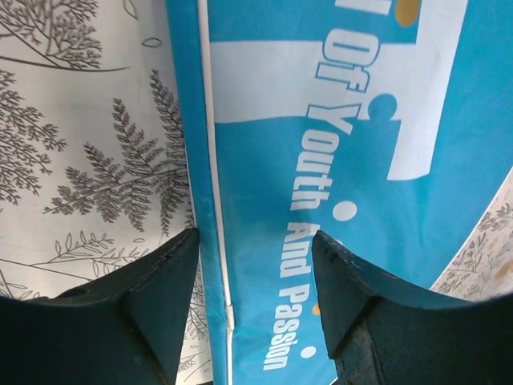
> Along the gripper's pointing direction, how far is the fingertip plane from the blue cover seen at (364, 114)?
0.025 m.
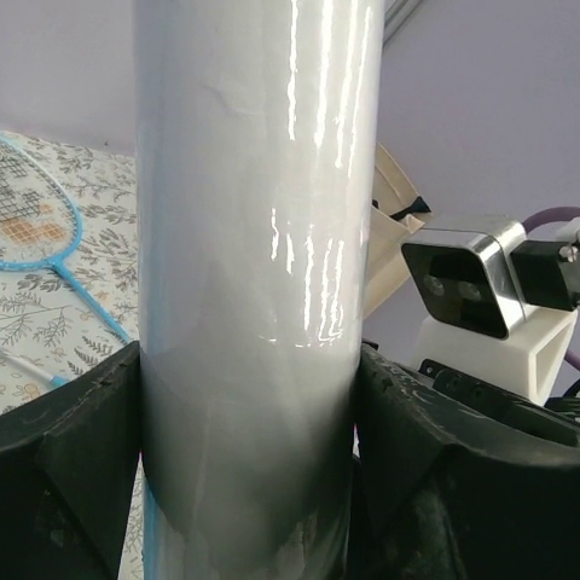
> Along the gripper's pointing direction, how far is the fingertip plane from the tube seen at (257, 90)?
0.006 m.
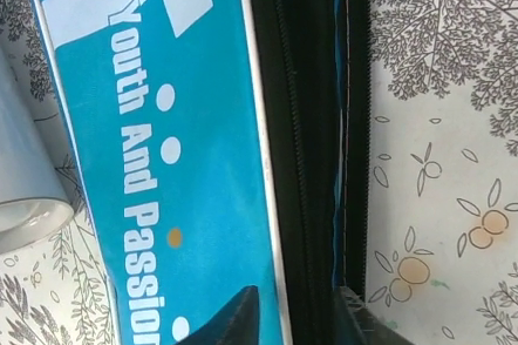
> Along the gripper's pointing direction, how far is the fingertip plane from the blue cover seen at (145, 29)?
0.111 m.
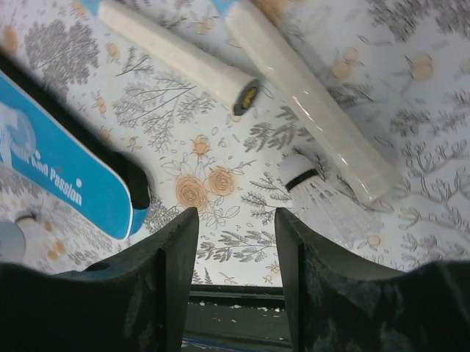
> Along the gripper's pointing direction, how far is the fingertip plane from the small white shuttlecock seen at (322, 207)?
0.031 m.
